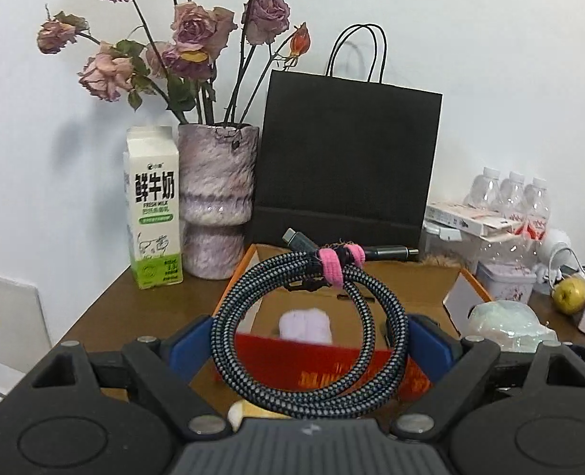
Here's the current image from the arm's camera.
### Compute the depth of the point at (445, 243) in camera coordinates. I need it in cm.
about 52.1 cm

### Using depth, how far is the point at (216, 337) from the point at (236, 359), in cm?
about 1.3 cm

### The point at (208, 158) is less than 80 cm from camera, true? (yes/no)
yes

